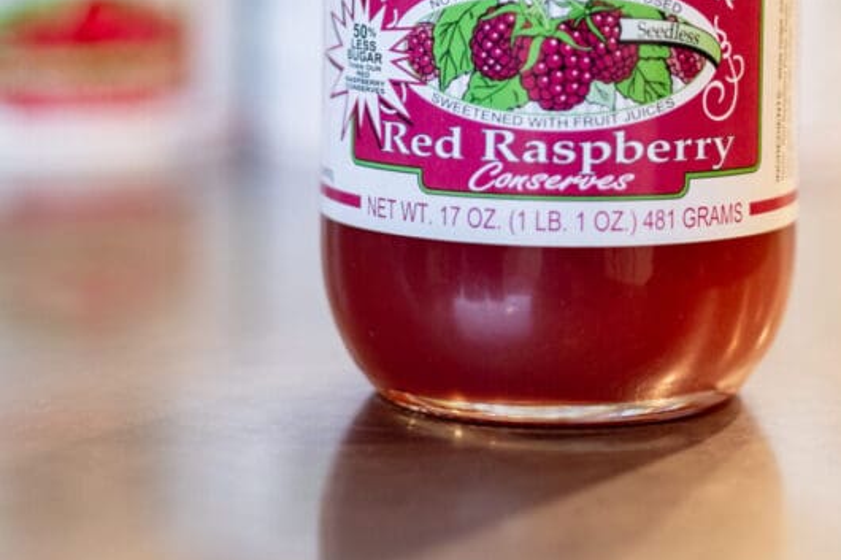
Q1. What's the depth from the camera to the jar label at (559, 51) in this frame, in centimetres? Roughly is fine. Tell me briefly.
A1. 51 cm from the camera.

